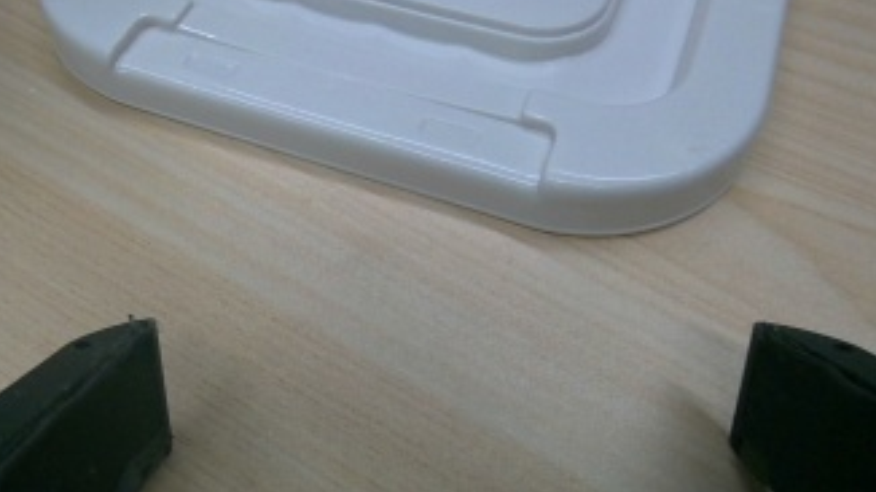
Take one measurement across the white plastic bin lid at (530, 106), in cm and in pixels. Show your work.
Physical span: about 13.1 cm
Edges: (135, 106), (764, 106)
Span in the image = 764 - 135 = 629 px
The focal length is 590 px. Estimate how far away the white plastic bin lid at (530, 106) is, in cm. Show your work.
Depth = focal length * physical span / span in the image = 590 * 13.1 / 629 = 12.3 cm
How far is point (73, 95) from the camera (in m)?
0.13
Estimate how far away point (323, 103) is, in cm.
11.7
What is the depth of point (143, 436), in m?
0.07
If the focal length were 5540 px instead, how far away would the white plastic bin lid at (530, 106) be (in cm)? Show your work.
Depth = focal length * physical span / span in the image = 5540 * 13.1 / 629 = 115.4 cm
